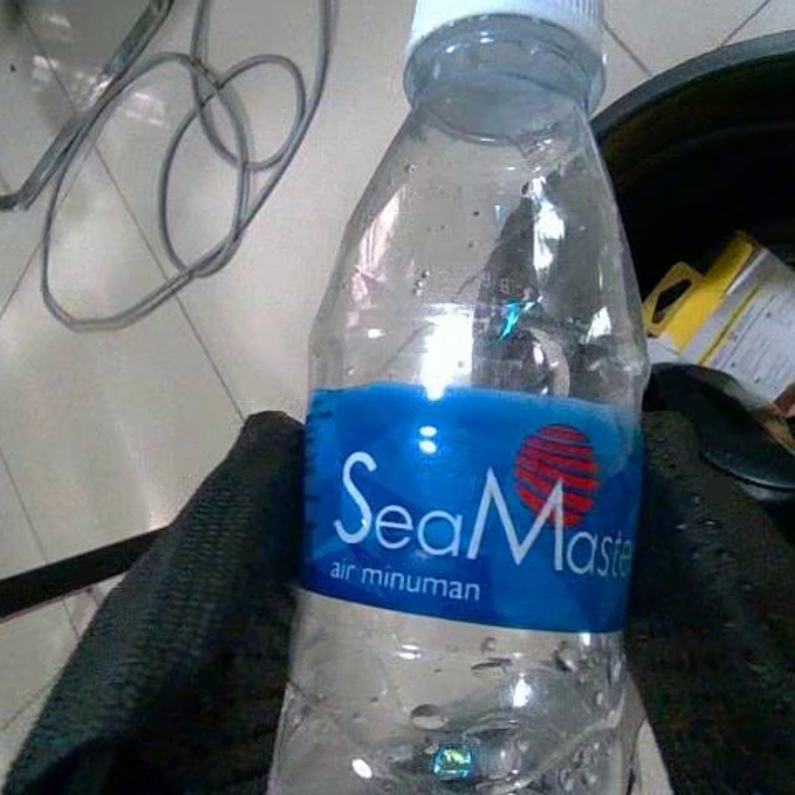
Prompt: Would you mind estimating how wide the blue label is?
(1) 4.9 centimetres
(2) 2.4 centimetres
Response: 2

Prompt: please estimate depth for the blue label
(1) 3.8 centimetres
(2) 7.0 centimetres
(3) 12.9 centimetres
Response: 2

